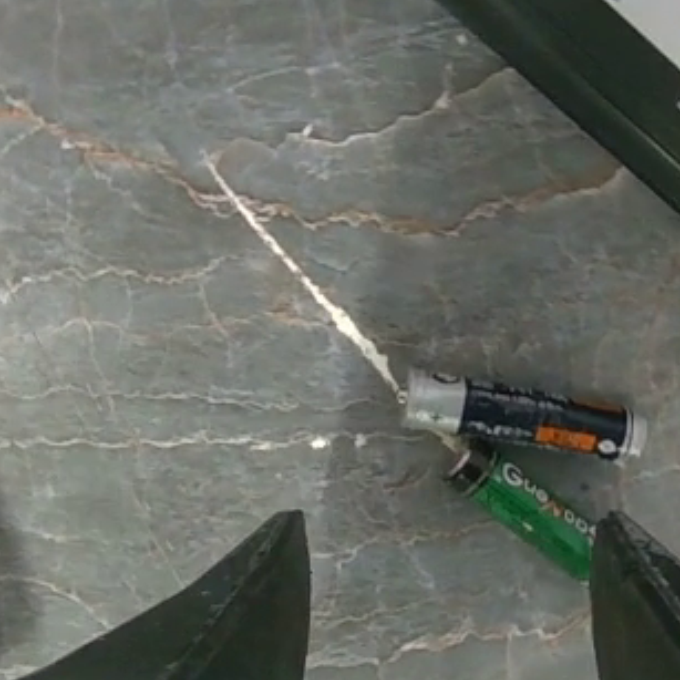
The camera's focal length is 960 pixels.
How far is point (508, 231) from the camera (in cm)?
16.1
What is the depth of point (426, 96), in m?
0.154
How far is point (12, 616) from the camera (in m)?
0.163
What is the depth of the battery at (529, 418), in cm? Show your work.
Actual size ≈ 4.1 cm
Opposite edges: (406, 396), (644, 439)
Apparent size = sqrt((644 - 406)^2 + (439 - 396)^2) = 242 px
Distance from the camera = focal length * actual size / apparent size = 960 * 4.1 / 242 = 16.3 cm
